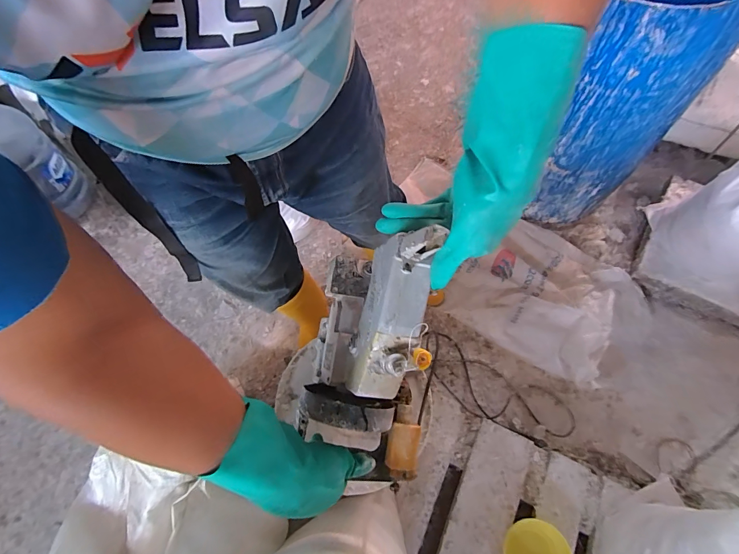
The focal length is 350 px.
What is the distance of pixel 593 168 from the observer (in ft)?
3.50

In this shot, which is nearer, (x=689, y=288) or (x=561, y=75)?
(x=561, y=75)

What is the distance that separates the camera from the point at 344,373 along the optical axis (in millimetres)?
461

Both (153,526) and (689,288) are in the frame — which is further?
(689,288)

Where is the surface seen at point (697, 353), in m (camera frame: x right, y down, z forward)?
(1.099, 0.256, 1.184)

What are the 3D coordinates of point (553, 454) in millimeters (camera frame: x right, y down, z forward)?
(486, 471, 936)

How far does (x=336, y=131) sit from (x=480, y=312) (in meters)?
0.90

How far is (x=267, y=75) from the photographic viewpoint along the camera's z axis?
10.49 inches

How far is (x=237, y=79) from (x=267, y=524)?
658 millimetres

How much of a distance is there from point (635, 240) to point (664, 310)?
30.7 cm

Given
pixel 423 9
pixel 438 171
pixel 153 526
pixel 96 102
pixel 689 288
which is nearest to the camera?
pixel 96 102

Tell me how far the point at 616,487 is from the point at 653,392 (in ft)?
1.24

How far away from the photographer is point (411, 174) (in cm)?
151.3

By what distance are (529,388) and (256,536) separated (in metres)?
0.90

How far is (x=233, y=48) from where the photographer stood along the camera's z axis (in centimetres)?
21.4

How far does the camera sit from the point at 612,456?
106.4 cm

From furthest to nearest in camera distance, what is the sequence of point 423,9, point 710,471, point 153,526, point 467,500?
1. point 423,9
2. point 710,471
3. point 467,500
4. point 153,526

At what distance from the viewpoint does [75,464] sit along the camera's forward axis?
107.9 cm

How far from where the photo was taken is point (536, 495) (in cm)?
90.1

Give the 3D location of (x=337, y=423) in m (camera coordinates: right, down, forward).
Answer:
(-0.040, 0.181, 0.435)

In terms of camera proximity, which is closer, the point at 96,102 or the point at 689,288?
the point at 96,102

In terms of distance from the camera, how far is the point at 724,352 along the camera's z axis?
1.18m

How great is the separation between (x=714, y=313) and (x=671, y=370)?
236mm
